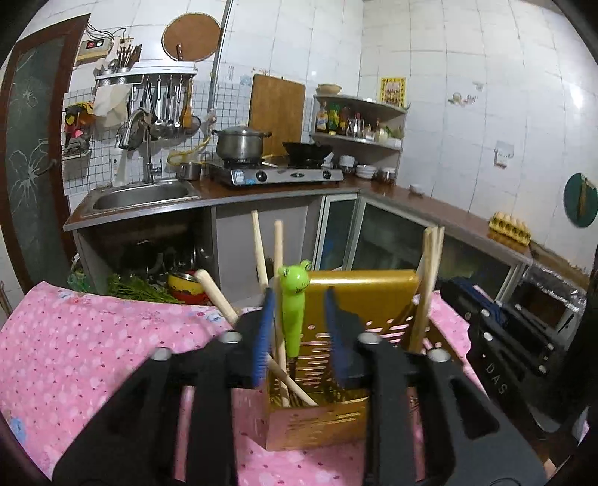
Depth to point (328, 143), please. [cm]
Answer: 178.0
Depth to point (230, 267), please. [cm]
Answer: 106.7
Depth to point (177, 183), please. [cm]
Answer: 104.1
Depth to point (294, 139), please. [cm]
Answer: 160.5
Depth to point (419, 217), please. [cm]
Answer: 110.4
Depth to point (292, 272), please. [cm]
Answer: 14.4
